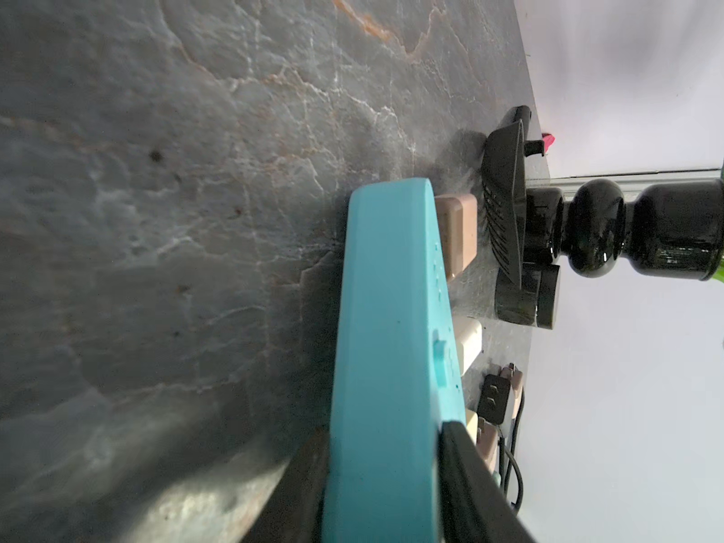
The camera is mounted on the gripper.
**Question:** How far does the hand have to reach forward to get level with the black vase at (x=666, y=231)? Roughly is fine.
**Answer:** 20 centimeters

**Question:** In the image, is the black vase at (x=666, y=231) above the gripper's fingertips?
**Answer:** yes

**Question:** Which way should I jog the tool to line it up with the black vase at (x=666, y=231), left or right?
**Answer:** right

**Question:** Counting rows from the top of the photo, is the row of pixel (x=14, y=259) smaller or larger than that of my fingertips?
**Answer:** smaller

